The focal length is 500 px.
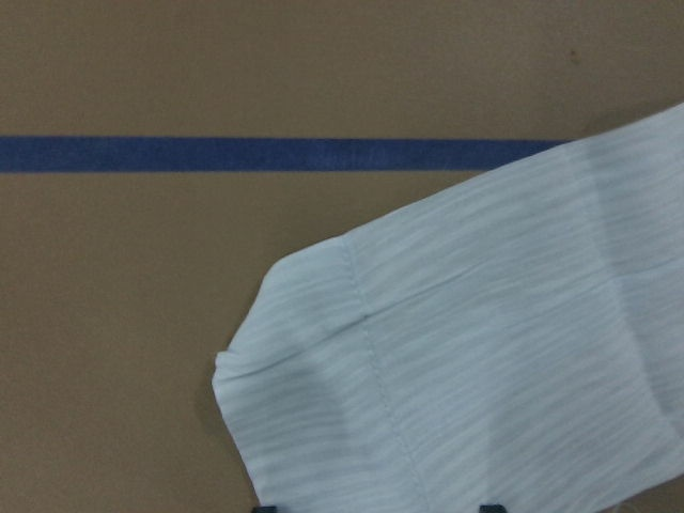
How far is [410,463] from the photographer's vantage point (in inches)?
6.23

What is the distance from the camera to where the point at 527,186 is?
164 millimetres

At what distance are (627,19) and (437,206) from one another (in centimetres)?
9.5

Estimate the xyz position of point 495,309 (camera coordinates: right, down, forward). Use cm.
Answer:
(5.0, 1.6, 16.3)

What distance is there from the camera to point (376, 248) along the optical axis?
0.509ft

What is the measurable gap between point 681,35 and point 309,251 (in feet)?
0.498

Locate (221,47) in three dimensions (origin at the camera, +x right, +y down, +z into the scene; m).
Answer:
(-0.035, -0.062, 0.145)

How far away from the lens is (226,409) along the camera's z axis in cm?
14.6

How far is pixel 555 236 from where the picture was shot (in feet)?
0.545

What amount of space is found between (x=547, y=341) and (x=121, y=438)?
0.137m

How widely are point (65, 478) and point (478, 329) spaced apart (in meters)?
0.131

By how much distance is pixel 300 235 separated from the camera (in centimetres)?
15.1

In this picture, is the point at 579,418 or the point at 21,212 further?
the point at 579,418

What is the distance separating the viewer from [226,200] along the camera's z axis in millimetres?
147

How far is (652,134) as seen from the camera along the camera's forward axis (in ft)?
0.560

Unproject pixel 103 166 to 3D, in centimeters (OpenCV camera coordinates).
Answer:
(-6.8, -2.6, 14.0)

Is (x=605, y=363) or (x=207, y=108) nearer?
(x=207, y=108)

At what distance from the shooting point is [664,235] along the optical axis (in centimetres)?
17.4

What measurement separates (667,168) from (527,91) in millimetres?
58

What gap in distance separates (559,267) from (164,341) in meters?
0.128

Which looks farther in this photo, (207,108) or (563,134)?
(563,134)
